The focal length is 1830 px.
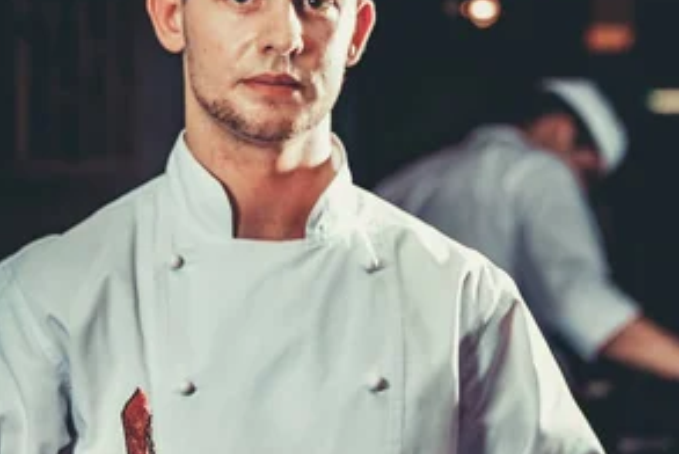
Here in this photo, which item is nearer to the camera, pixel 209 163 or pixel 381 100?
pixel 209 163

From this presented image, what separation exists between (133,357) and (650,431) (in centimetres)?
523

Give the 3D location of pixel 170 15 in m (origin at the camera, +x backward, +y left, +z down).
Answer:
(-2.40, 0.22, -0.28)

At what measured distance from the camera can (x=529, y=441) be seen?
2.38 m

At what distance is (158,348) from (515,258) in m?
3.47

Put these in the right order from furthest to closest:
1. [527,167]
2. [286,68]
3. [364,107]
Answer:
[364,107], [527,167], [286,68]

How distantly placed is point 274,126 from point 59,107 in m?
3.91

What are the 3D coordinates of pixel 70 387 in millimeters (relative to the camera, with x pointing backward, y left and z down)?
(-2352, 344, 207)

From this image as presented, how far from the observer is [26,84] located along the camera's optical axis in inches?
234

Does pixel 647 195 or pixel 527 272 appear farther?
pixel 647 195

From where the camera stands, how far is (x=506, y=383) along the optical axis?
240 centimetres

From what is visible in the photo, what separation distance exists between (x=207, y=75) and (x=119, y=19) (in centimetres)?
414

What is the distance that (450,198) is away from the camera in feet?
18.8

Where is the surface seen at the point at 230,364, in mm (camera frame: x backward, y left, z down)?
(-2317, 138, 174)

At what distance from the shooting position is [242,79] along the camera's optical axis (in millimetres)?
2279

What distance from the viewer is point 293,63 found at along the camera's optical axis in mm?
2268

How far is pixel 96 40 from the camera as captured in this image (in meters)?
6.32

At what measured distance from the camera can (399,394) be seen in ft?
7.55

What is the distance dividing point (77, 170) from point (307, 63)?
12.5 feet

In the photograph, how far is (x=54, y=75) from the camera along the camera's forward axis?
6.06 metres

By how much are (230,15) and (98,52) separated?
4.12 metres

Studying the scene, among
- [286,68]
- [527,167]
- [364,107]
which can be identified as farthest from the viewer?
[364,107]

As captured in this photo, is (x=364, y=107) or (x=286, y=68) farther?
(x=364, y=107)
